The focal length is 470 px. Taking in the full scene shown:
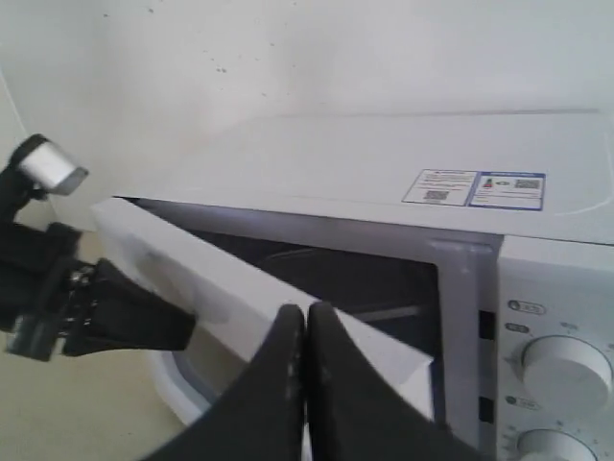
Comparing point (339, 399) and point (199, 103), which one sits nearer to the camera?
point (339, 399)

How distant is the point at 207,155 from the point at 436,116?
0.268m

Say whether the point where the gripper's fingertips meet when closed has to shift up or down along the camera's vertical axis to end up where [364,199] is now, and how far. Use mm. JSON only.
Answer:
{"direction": "up", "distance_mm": 41}

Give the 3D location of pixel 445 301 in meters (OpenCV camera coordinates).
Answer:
(0.097, 0.063, 0.330)

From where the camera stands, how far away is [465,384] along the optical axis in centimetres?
35.3

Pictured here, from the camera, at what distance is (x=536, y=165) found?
0.371 m

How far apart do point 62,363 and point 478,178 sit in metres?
0.597

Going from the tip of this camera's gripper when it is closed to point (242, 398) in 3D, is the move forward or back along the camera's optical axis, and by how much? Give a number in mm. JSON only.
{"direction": "back", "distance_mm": 45}

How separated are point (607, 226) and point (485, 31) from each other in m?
0.312

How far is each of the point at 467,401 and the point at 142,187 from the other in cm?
34.4

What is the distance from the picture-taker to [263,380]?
0.265 feet

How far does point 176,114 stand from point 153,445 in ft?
1.618

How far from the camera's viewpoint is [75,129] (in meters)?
0.917

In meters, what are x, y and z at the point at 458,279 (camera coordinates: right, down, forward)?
(0.102, 0.046, 0.317)

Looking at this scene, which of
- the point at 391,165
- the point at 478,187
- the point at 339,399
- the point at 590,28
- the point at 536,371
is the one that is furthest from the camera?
the point at 590,28

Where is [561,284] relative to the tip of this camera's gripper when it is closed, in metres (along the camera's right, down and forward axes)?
(0.138, 0.008, 0.136)

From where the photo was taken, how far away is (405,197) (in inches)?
14.03

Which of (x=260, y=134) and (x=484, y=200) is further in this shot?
(x=260, y=134)

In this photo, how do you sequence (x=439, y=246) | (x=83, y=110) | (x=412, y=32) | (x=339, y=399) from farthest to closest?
(x=83, y=110) > (x=412, y=32) > (x=439, y=246) > (x=339, y=399)

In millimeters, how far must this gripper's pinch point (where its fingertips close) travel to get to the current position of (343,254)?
252

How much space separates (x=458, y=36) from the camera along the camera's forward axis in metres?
0.528

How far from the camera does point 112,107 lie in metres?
0.841

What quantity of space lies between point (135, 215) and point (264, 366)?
0.341m

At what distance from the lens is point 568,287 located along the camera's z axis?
10.02 inches

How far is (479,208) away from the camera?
1.052 feet

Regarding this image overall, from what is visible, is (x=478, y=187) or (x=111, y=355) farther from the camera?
(x=111, y=355)

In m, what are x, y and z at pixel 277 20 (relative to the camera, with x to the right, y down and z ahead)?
(-0.036, -0.248, 0.621)
